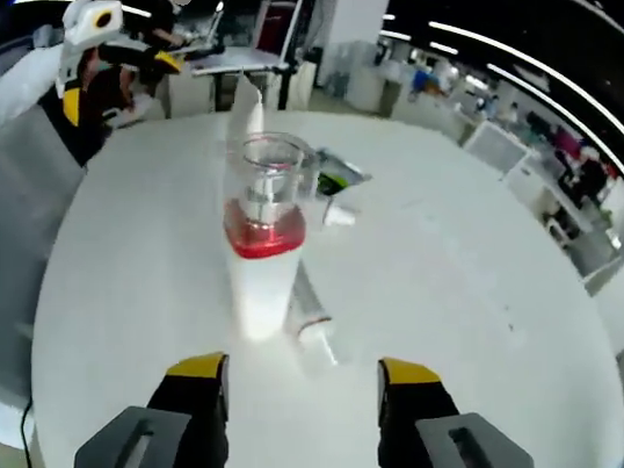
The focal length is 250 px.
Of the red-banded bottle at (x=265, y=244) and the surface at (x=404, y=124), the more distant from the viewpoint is the surface at (x=404, y=124).
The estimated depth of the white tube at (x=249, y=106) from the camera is 4.2 inches.
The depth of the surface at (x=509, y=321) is 10.2 inches.
